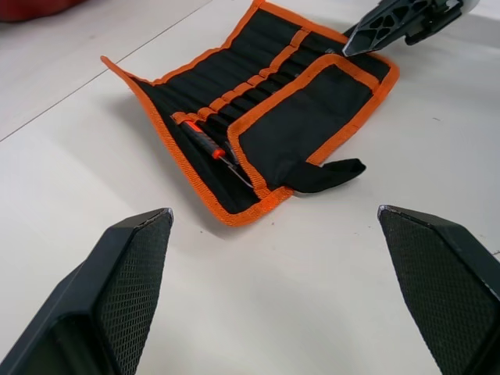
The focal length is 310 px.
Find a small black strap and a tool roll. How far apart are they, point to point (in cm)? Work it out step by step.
Small black strap: at (308, 177), depth ≈ 21.4 cm
Tool roll: at (248, 117), depth ≈ 24.6 cm
Offset in the image plane ≈ 6.4 cm
Depth offset = 24.6 − 21.4 = 3.2 cm
Straight-line distance = √(offset in the image plane² + depth offset²) = √(6.4² + 3.2²) = 7.2 cm
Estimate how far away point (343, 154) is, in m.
0.240
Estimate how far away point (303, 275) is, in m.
0.181
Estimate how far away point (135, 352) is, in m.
0.071
